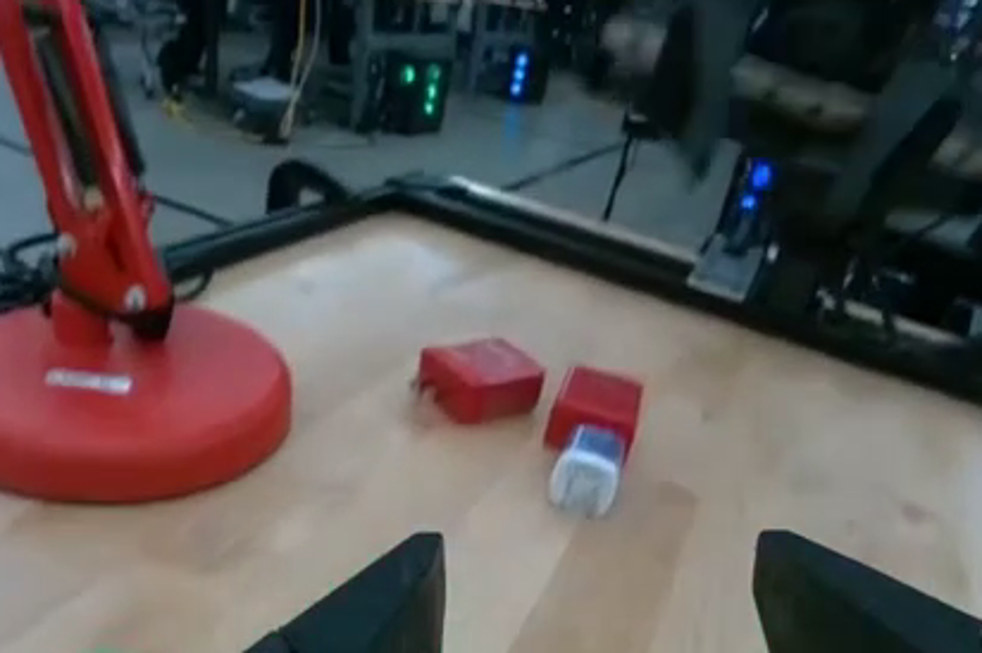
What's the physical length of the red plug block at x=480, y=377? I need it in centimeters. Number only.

6.6

